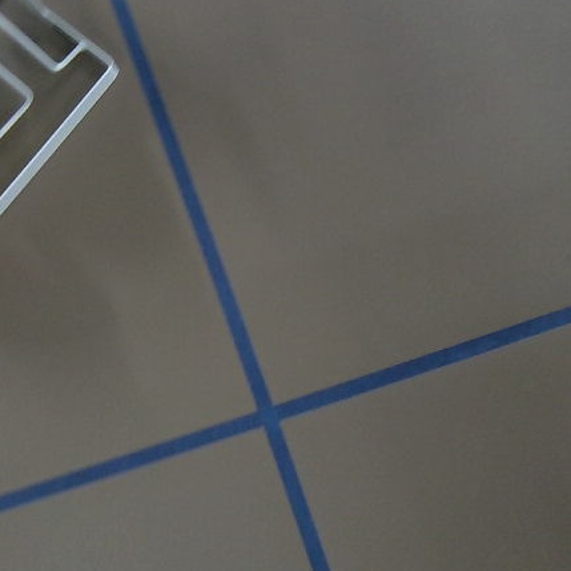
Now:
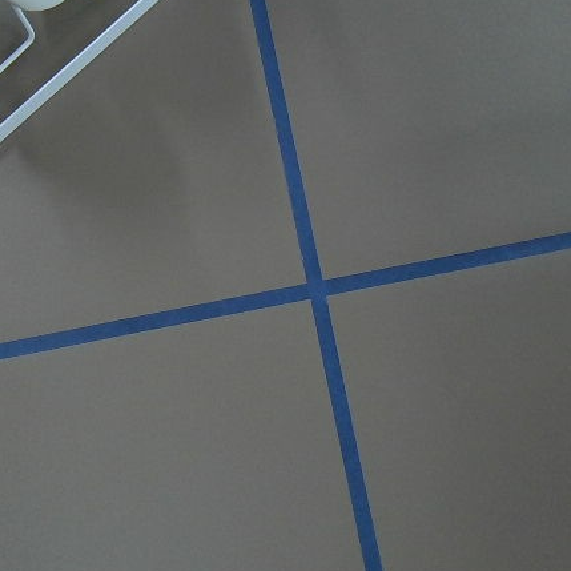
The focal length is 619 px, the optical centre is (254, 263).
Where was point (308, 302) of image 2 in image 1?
[261, 430]
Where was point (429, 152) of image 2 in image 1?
[364, 259]
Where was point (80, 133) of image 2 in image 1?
[5, 285]
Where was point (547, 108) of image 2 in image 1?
[478, 197]
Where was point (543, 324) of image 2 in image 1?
[501, 421]
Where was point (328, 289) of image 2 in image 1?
[280, 414]
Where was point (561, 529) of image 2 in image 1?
out of view
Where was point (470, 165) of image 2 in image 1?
[407, 267]
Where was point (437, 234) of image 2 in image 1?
[382, 344]
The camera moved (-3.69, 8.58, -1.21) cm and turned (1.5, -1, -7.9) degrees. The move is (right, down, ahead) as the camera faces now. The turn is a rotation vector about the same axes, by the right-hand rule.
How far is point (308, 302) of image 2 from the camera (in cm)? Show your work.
Same point in image 1: (261, 430)
Lens distortion: small
With the camera's turn undone = (261, 430) rotated by (-1.5, 1, 7.9) degrees = (248, 448)
Disparity in y = 448 - 302 = 146 px
Pixels from centre = 448 - 263 = 185 px
Depth = (focal length * move down - pixels from centre * move ahead) / disparity = (619 * 8.58 - 185 * (-1.21)) / 146 = (5311.02 - (-223.85)) / 146 = 5534.87 / 146 = 37.9 cm
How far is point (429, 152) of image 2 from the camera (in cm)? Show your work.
Same point in image 1: (364, 259)
Lens distortion: small
With the camera's turn undone = (364, 259) rotated by (-1.5, 1, 7.9) degrees = (374, 291)
Disparity in y = 291 - 152 = 139 px
Pixels from centre = 291 - 263 = 28 px
Depth = (focal length * move down - pixels from centre * move ahead) / disparity = (619 * 8.58 - 28 * (-1.21)) / 139 = (5311.02 - (-33.88)) / 139 = 5344.9 / 139 = 38.5 cm
